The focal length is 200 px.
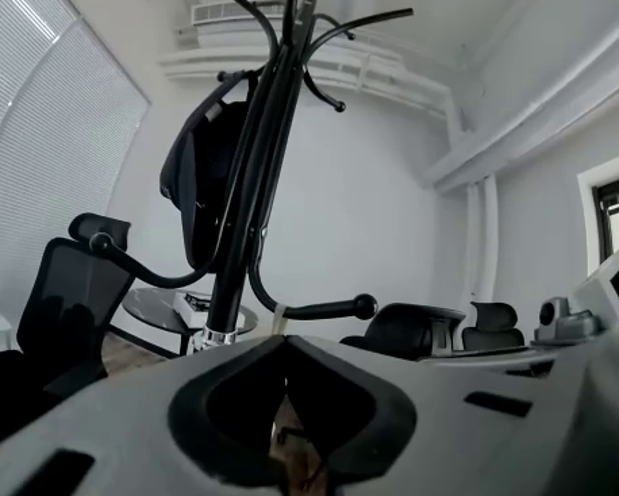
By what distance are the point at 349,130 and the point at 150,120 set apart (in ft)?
6.513

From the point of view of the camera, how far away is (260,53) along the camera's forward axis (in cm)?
126.6

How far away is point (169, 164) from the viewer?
18.6 cm

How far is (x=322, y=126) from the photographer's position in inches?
68.34

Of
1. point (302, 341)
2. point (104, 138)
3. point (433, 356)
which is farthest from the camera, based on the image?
point (104, 138)

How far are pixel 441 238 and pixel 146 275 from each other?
2028 mm

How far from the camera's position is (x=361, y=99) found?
69.63 inches

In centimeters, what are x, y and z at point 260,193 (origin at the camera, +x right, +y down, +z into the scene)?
(-5.0, -5.6, 20.1)

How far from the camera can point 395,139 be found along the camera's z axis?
174.7 centimetres

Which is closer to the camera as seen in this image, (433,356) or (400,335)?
(433,356)

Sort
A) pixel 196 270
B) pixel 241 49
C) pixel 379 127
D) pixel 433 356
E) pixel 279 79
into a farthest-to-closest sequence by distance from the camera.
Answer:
pixel 379 127 > pixel 241 49 > pixel 433 356 > pixel 279 79 > pixel 196 270

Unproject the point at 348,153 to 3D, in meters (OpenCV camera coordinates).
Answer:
(0.357, -0.837, 1.712)

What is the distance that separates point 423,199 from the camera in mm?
1711

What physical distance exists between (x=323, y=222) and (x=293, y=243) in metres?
0.296

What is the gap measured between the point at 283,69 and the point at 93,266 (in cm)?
106.9

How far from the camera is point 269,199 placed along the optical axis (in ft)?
0.665

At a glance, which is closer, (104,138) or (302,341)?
(302,341)

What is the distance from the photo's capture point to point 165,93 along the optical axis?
1.509 m

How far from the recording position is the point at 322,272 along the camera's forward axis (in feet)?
5.222

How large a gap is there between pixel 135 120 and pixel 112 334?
2.161m

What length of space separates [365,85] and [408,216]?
3.995 feet

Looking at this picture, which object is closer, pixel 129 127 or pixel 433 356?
pixel 433 356

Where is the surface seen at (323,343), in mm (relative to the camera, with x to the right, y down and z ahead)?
(8, 52, 106)
